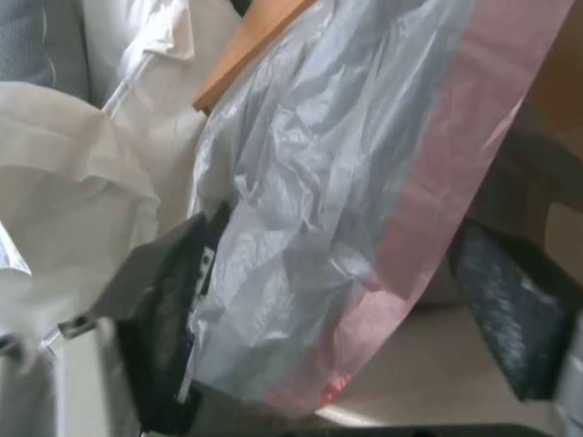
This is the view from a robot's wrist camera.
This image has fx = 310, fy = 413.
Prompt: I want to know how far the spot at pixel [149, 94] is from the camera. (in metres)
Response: about 0.373 metres

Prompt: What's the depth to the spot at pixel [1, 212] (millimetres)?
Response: about 317 millimetres

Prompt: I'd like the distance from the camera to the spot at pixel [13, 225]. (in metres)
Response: about 0.329 metres

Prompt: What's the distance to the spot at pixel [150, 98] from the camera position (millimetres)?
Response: about 374 millimetres

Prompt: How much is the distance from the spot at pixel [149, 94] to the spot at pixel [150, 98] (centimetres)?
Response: about 0.3 centimetres

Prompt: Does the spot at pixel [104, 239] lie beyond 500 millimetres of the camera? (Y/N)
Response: N

